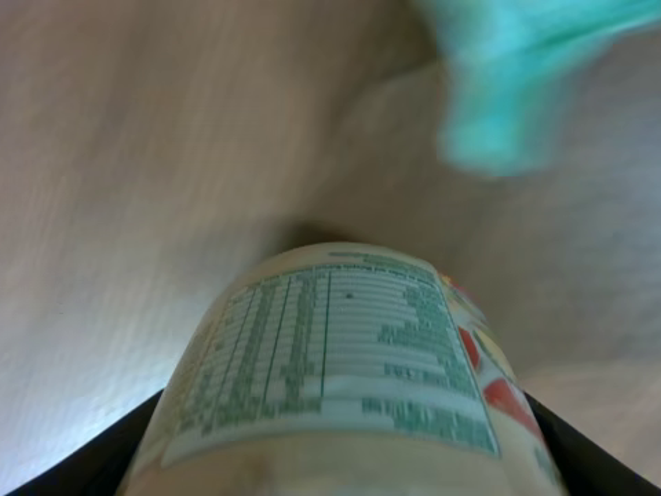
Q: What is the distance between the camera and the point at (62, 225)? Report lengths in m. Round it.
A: I'd estimate 0.12 m.
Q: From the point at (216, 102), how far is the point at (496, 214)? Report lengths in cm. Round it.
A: It's about 7 cm.
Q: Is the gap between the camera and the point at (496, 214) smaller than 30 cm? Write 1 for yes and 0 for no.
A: 1
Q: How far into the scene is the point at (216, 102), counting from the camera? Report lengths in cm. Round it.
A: Roughly 11 cm from the viewpoint.
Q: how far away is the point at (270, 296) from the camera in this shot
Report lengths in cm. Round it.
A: About 8 cm.
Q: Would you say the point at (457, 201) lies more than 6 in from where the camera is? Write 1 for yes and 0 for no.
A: 0
